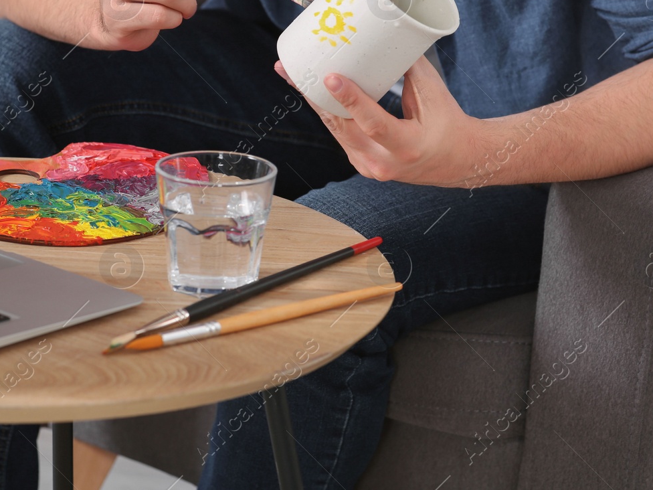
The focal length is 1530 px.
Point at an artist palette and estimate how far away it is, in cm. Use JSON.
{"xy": [50, 195], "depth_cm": 106.4}
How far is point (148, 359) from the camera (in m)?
0.84
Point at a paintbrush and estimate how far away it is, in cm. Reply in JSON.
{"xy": [260, 316], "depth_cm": 88.4}
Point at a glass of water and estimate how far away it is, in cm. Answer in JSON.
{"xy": [214, 217], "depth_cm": 90.7}
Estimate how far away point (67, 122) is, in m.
1.32
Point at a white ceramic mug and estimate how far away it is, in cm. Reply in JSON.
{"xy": [368, 23], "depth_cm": 93.9}
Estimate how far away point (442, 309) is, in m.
1.16
